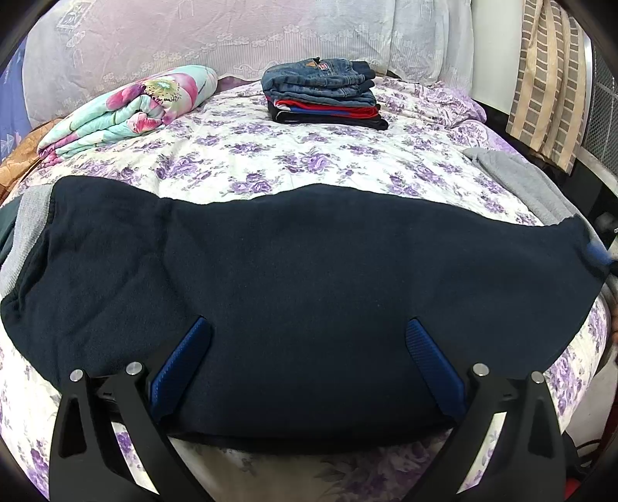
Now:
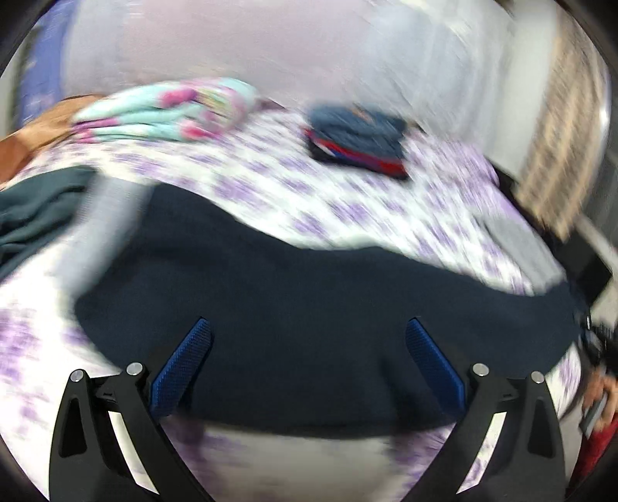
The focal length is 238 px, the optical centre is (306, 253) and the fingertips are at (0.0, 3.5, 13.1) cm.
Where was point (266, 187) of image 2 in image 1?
[214, 157]
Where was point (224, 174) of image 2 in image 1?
[171, 155]
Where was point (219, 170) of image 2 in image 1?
[166, 152]
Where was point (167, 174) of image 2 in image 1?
[113, 170]
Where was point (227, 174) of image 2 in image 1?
[174, 154]
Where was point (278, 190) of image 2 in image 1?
[227, 157]
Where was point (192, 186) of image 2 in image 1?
[133, 174]
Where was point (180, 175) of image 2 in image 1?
[125, 167]
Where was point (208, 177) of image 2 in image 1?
[153, 161]
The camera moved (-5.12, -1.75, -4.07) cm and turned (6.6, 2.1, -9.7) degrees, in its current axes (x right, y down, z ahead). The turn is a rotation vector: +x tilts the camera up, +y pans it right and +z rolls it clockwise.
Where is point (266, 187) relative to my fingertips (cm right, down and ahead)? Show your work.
Match in image 1: (214, 157)
Lens distortion: too large to triangulate
Estimated depth ≈ 31.7 cm
Right of the camera ≈ -5.5 cm
Down from the camera ≈ -9.3 cm
From the fingertips = (right, down, depth) - fingertips = (-5.5, -9.3, 31.7) - (0.0, 3.5, 13.1) = (-5.5, -12.8, 18.6) cm
Would the fingertips close on that exact spot? no
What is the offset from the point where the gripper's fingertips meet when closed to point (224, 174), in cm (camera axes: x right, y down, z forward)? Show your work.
Match in image 1: (171, 155)
Lens distortion: too large to triangulate
Estimated depth ≈ 30.4 cm
Right of the camera ≈ -11.4 cm
Down from the camera ≈ -11.0 cm
From the fingertips = (right, down, depth) - fingertips = (-11.4, -11.0, 30.4) - (0.0, 3.5, 13.1) = (-11.4, -14.5, 17.3) cm
Would the fingertips close on that exact spot? no
